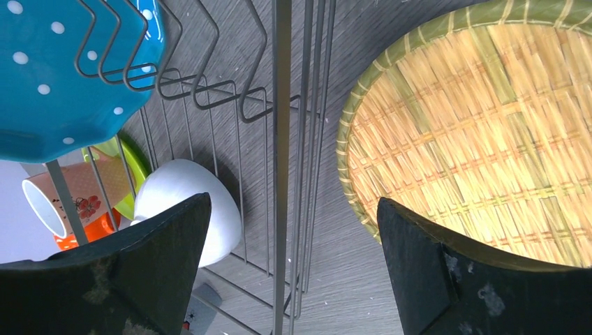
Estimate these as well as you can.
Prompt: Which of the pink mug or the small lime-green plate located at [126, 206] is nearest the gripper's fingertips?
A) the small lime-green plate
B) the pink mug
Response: B

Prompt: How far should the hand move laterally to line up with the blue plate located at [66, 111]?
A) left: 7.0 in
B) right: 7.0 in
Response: A

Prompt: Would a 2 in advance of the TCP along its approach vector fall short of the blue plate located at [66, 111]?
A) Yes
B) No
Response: A

